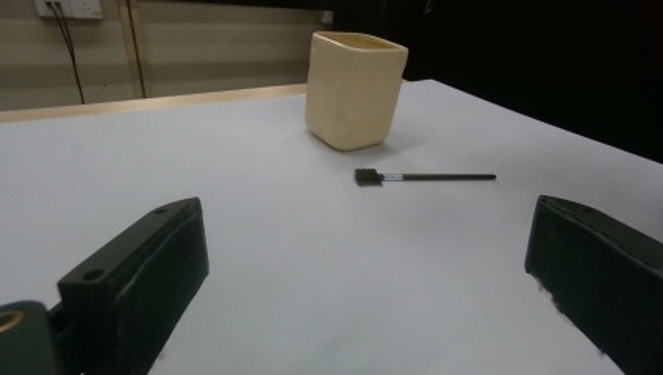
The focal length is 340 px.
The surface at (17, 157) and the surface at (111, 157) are 71mm apart.
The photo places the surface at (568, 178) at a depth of 396mm.
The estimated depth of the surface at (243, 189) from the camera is 294mm.
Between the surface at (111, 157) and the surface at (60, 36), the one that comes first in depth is the surface at (111, 157).
